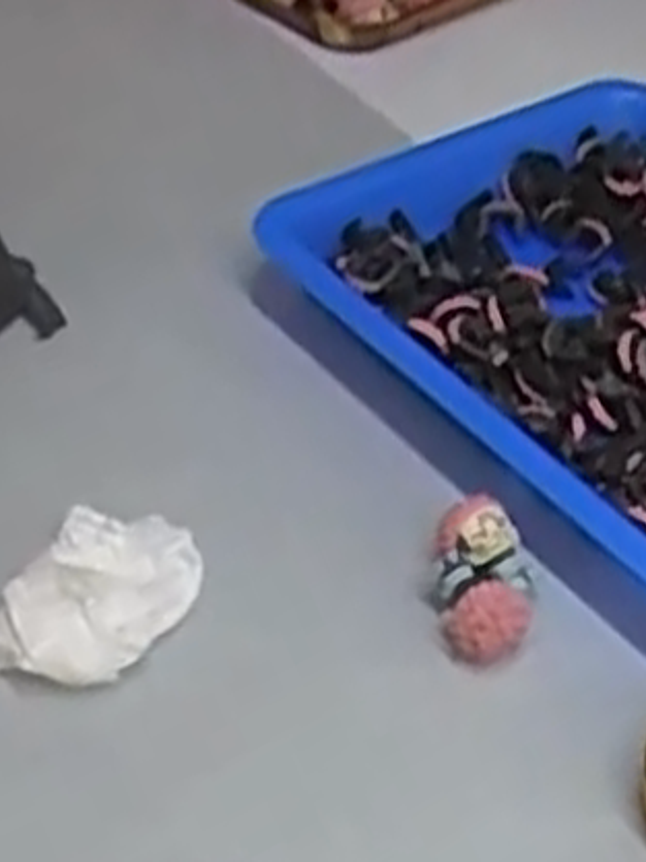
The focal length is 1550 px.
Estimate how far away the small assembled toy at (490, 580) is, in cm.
39.2
